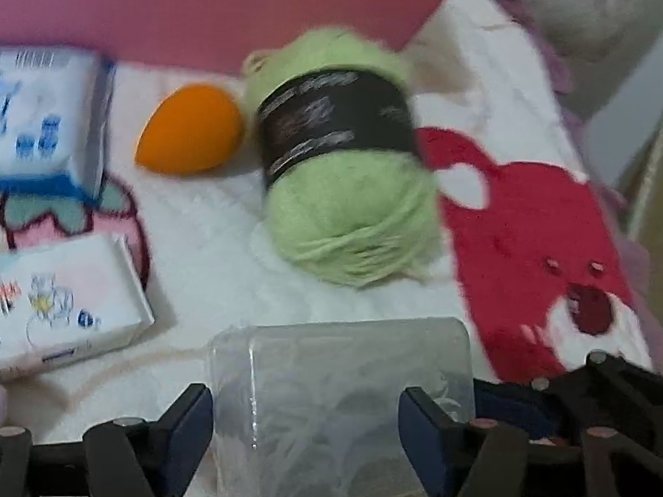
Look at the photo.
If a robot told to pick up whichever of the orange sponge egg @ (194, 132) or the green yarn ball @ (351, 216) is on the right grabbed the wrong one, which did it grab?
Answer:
the orange sponge egg
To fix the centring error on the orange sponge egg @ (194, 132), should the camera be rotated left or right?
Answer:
left
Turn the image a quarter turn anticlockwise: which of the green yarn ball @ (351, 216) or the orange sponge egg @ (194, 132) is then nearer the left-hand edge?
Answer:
the orange sponge egg
